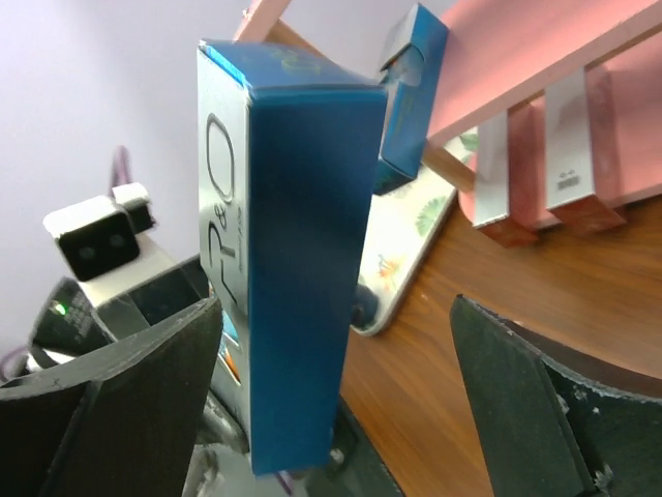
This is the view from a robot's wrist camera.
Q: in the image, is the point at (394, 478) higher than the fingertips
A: No.
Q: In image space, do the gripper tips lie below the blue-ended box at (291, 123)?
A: Yes.
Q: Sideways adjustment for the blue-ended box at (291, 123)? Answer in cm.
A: It comes to 1.1 cm to the left.
